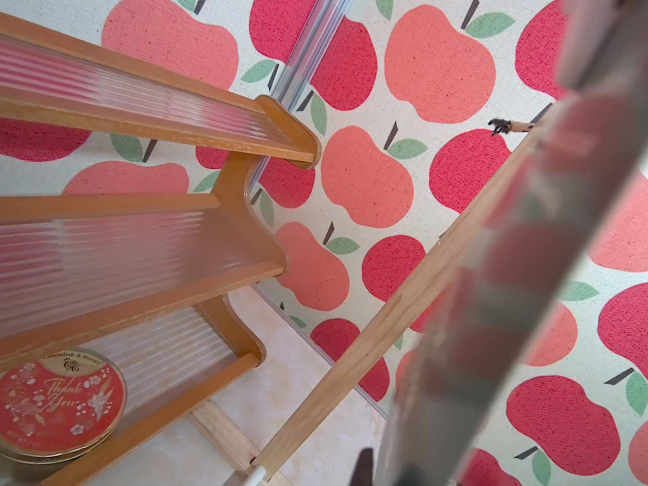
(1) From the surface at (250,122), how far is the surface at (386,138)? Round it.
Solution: 11 in
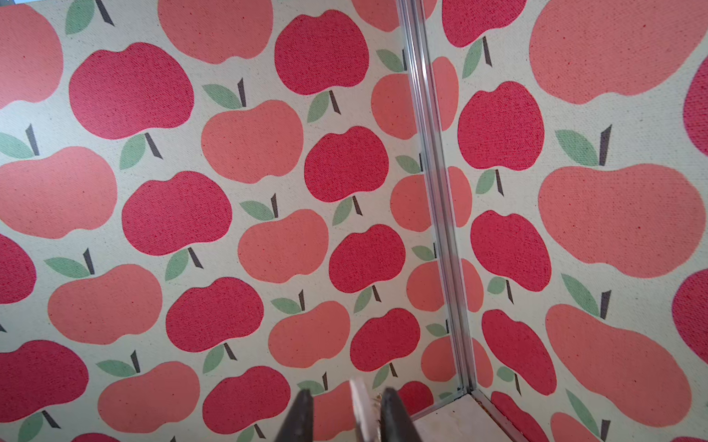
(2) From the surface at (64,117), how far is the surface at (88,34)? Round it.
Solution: 5 in
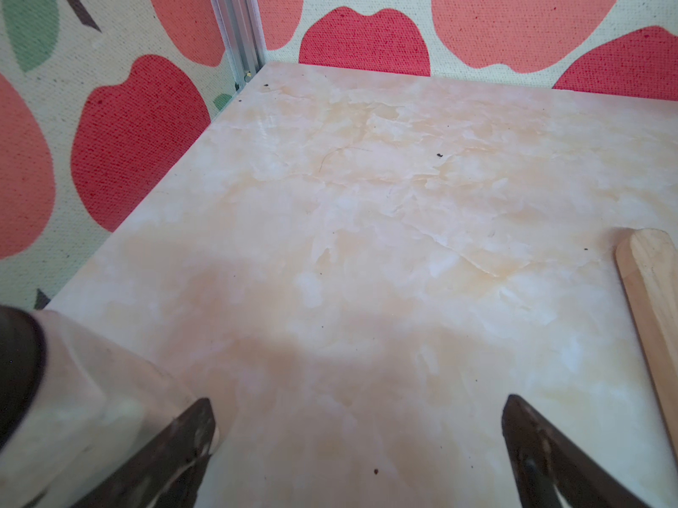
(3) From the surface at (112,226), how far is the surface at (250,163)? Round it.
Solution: 6 in
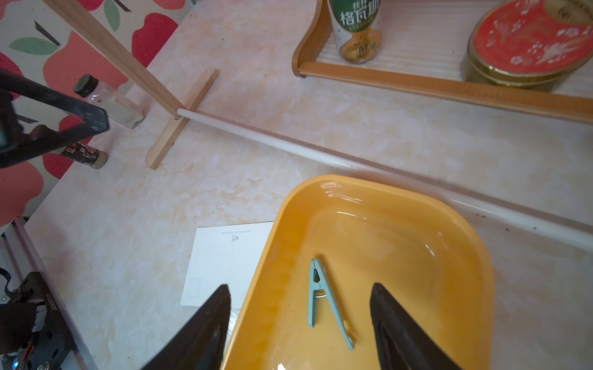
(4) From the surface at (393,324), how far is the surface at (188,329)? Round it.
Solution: 3 in
